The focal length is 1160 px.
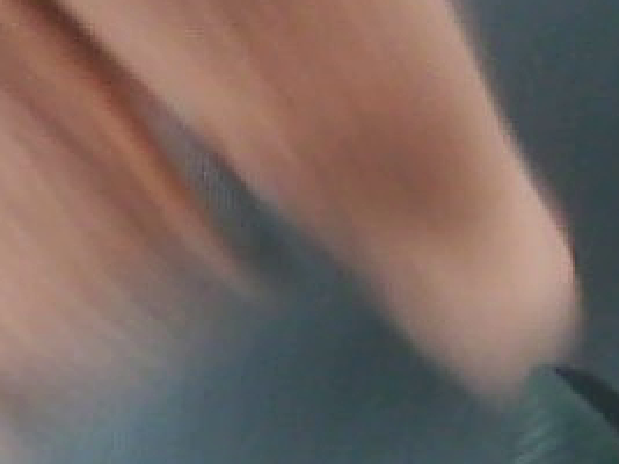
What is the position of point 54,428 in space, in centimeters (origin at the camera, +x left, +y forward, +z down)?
(6.7, 30.5, 5.1)

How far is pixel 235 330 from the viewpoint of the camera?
297mm

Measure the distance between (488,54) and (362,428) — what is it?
0.10 m

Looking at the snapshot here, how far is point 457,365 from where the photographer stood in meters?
0.29

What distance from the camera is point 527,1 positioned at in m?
0.29

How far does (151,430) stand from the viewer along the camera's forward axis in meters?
0.30

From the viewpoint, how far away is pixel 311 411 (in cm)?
29.3

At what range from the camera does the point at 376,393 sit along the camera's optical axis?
290 mm

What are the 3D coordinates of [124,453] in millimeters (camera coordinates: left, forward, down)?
(48, 301, 57)

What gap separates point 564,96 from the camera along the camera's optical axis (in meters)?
0.29

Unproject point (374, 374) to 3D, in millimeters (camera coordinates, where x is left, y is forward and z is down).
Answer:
(-16, 291, 35)

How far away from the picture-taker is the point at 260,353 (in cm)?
29.6

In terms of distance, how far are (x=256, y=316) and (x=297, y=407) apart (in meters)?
0.02

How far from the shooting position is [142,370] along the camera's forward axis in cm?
30.1
